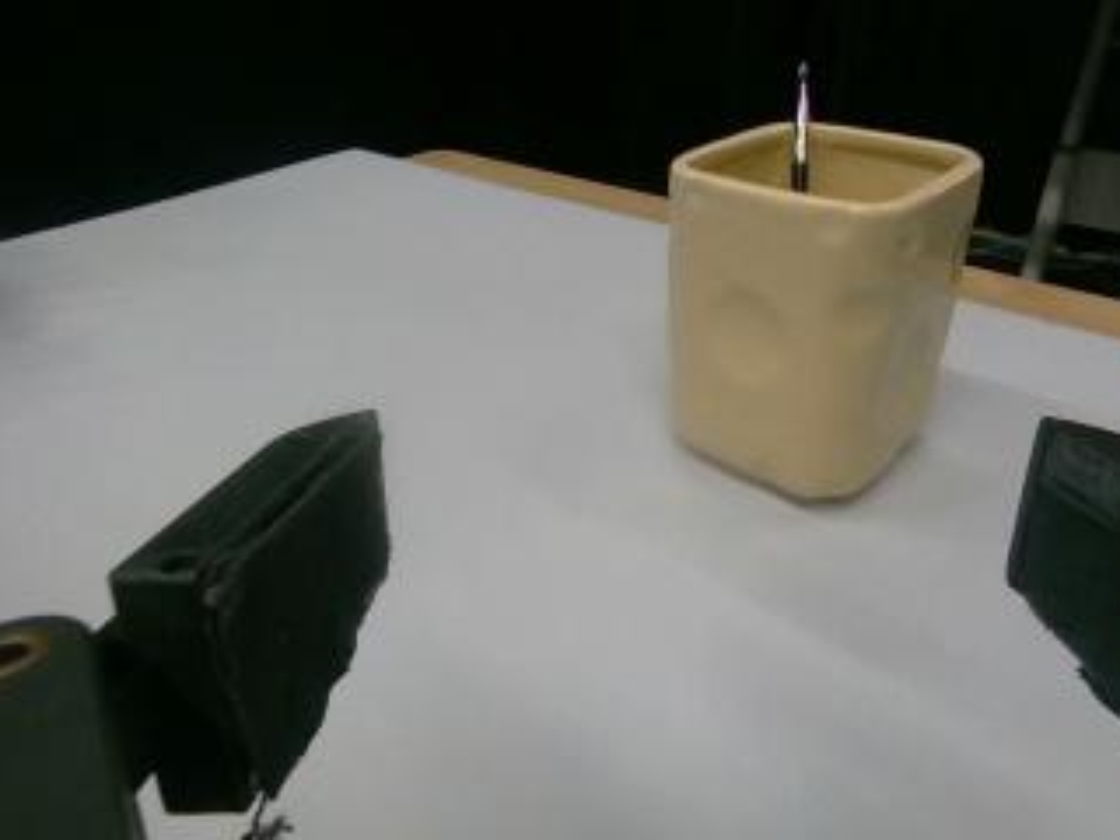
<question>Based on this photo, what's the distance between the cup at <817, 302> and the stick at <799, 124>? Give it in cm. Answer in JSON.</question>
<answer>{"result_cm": 9.4}</answer>
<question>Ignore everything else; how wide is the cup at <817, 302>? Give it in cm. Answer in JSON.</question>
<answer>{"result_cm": 9.7}</answer>
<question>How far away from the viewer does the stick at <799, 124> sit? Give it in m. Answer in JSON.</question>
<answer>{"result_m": 0.280}</answer>
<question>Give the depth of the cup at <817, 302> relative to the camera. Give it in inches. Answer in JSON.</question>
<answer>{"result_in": 8.8}</answer>
